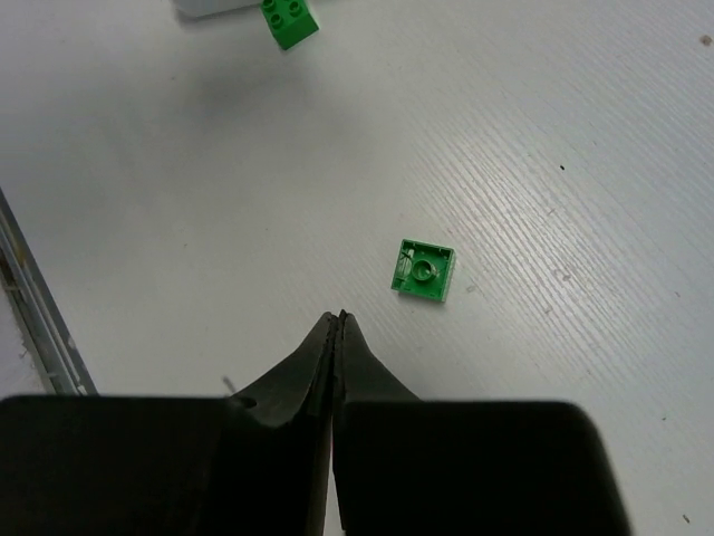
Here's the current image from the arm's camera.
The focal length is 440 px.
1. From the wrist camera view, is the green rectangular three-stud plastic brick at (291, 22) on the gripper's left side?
yes
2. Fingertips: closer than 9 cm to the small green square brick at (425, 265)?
no
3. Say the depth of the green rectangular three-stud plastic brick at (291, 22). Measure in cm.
From the lens, the green rectangular three-stud plastic brick at (291, 22) is about 31.4 cm away.
